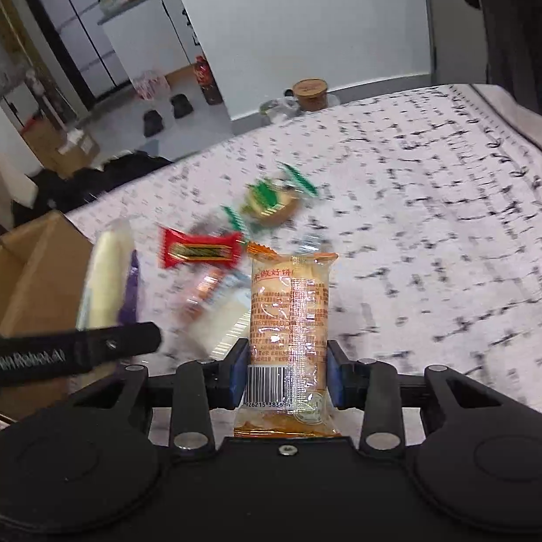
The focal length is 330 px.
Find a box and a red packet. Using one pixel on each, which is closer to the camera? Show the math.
Box: pixel (33, 284), depth ≈ 22.5 cm
Red packet: pixel (180, 246), depth ≈ 26.3 cm
Depths: 22.5 < 26.3
Closer: box
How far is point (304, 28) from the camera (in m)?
1.014
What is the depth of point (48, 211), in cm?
118.2
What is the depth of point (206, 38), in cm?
99.3
